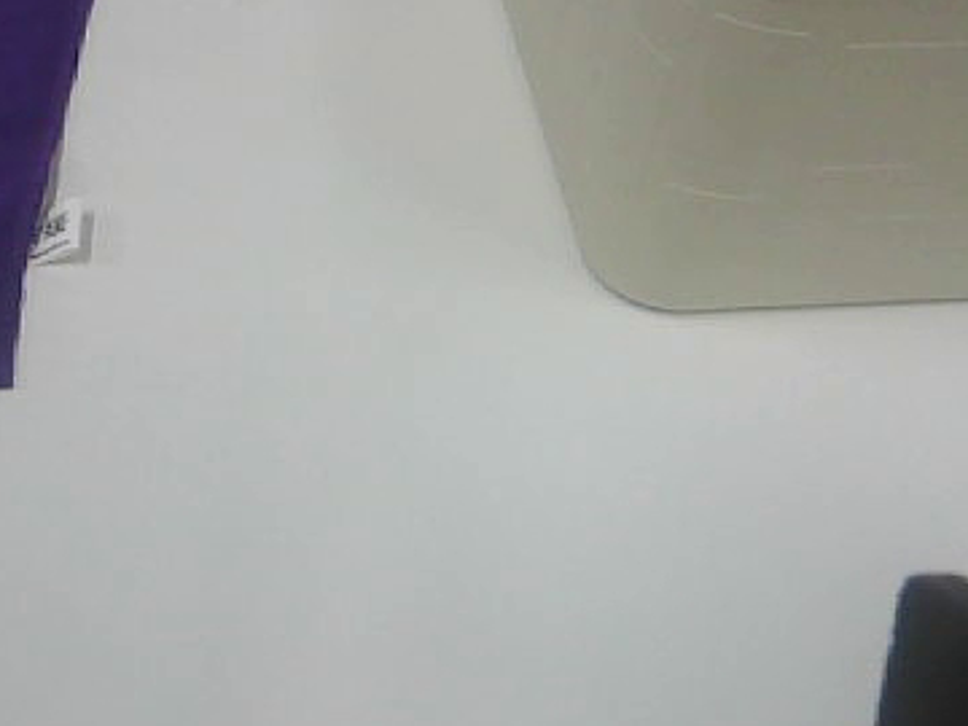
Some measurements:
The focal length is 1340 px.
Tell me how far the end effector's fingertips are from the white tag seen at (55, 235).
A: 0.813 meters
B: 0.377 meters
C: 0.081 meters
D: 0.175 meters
B
